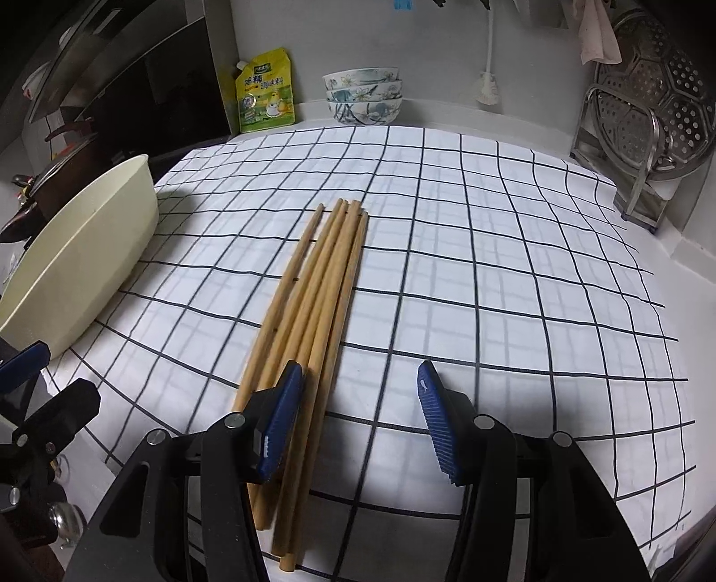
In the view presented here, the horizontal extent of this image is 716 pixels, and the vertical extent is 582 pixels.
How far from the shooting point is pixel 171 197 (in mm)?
290

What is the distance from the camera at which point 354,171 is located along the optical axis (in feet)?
0.881

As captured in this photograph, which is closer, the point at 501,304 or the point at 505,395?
the point at 505,395

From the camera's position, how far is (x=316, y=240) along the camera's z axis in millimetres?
199

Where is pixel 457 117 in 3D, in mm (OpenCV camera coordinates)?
(172, -332, 380)

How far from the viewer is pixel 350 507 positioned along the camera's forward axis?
0.094m

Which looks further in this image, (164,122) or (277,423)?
(164,122)

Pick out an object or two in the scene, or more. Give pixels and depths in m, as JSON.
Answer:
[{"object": "checked cloth", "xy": [515, 278], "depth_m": 0.167}]

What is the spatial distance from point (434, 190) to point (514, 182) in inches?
4.29

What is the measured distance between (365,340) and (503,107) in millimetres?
484

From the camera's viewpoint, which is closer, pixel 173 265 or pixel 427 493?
pixel 427 493

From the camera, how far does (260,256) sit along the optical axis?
0.193 m

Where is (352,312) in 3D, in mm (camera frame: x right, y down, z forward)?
(-4, 4, 157)

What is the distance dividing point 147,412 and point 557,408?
231mm

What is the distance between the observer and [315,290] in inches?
6.46

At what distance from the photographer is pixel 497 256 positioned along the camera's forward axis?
7.10 inches

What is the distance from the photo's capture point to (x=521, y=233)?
0.641ft

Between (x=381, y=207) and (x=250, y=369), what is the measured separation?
0.543 feet
